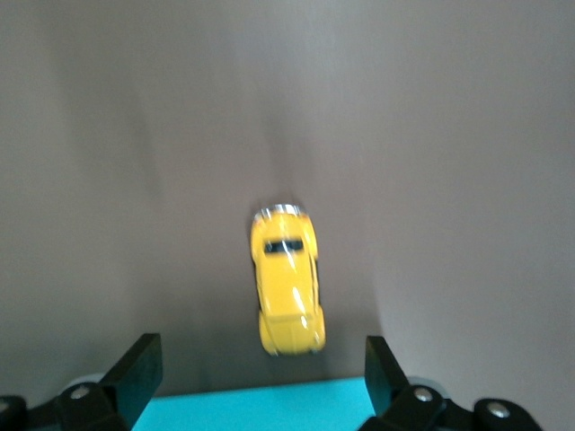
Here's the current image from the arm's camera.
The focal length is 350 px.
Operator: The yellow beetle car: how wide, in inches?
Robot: 1.5 inches.
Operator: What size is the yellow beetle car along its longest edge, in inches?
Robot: 4.0 inches.
